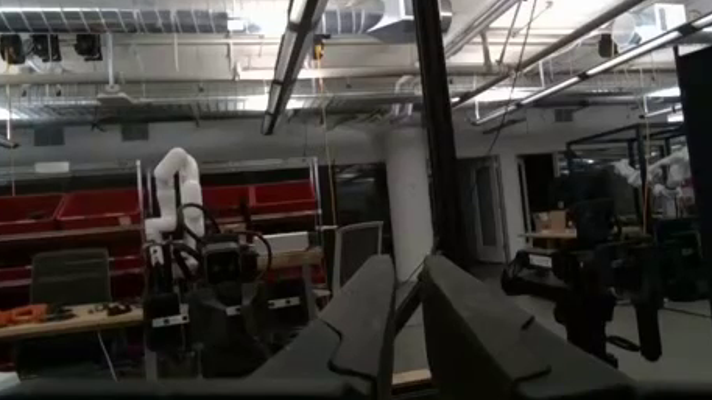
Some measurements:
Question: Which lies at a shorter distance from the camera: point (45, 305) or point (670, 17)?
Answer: point (45, 305)

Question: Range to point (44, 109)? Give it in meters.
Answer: 4.26

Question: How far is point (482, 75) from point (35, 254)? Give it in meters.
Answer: 3.94

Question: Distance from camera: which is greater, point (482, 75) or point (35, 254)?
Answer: point (482, 75)

